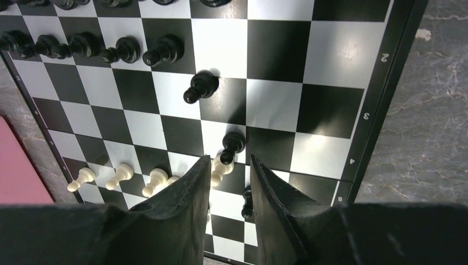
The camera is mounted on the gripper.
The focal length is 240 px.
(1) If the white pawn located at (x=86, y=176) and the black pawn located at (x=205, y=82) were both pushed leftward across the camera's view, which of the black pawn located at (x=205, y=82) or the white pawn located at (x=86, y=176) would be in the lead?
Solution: The white pawn.
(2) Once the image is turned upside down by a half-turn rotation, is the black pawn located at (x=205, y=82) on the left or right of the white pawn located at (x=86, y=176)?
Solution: Left.
